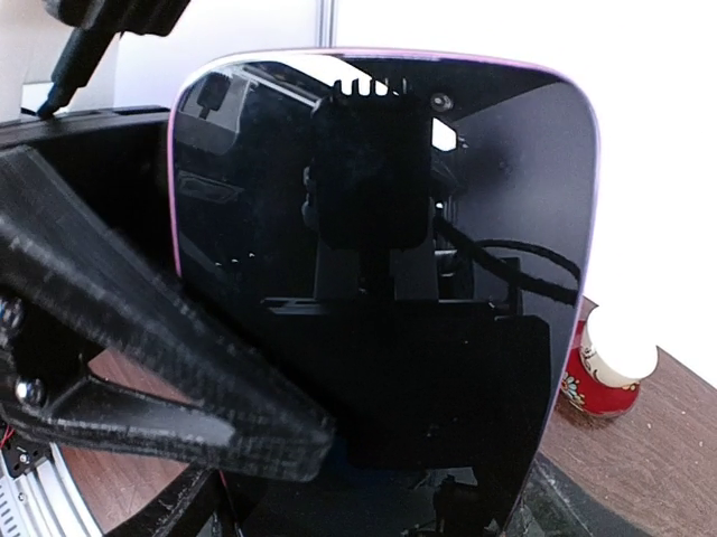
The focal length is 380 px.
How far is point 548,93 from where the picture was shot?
49 millimetres

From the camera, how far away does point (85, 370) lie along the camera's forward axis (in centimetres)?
7.1

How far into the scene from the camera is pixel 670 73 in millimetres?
340

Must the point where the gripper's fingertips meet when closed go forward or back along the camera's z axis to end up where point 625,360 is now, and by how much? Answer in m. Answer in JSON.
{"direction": "forward", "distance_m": 0.298}

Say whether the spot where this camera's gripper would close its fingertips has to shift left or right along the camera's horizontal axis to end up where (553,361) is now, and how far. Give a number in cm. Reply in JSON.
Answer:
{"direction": "right", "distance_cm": 3.2}

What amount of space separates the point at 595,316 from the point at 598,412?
12.6 centimetres

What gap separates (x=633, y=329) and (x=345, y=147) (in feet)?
1.77

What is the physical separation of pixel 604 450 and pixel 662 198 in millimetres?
357

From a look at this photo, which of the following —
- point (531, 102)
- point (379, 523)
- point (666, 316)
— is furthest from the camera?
point (666, 316)

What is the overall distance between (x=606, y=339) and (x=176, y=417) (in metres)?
0.49

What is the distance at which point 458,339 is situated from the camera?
0.197ft

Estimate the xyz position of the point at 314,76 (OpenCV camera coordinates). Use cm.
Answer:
(-0.7, -2.7, 4.9)

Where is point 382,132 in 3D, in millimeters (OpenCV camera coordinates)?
(3, -19, 51)

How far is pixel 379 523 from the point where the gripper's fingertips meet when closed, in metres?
0.02

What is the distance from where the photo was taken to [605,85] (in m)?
0.41

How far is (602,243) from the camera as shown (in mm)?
525

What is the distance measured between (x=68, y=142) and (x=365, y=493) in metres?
0.10

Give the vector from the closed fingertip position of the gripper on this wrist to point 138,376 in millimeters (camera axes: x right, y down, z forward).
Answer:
(-276, 80, 301)

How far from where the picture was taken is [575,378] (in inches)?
17.17

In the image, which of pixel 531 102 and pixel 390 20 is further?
pixel 390 20

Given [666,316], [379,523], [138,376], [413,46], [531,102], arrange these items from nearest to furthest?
[531,102] < [379,523] < [138,376] < [666,316] < [413,46]

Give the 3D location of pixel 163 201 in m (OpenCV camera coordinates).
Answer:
(-0.055, -0.017, 0.093)

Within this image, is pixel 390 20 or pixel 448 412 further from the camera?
pixel 390 20

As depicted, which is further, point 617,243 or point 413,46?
point 413,46

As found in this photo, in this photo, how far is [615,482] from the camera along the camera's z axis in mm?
336

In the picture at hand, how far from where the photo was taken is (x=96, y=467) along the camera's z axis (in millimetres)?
304

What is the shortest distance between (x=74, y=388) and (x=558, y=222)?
0.10 m
